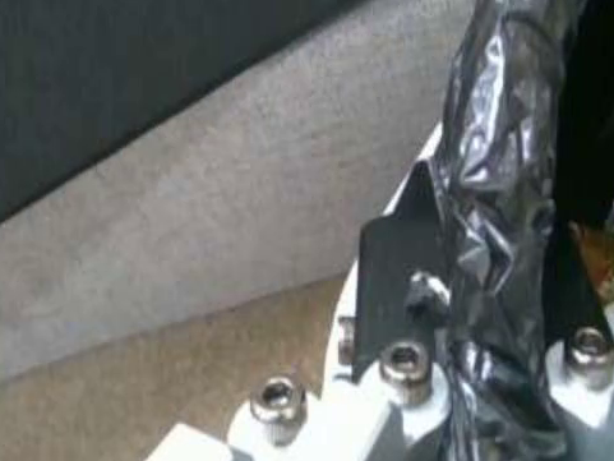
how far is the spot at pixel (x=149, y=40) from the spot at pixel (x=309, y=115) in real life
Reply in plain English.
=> Estimated: 3.1 inches.
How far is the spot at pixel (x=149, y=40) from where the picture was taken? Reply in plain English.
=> Roughly 10.6 inches from the viewpoint.
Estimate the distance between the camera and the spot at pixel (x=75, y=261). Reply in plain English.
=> I'd say 15.0 inches.
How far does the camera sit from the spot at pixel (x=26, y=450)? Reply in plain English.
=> Depth: 20.9 inches.
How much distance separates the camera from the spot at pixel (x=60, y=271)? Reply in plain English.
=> Roughly 15.5 inches from the viewpoint.
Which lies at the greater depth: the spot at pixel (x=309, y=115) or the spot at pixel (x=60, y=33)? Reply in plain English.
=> The spot at pixel (x=309, y=115) is deeper.
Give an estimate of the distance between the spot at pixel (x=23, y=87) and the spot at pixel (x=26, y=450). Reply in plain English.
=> Just about 13.3 inches.
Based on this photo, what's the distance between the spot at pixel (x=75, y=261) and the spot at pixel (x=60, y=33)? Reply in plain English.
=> ~5.8 inches
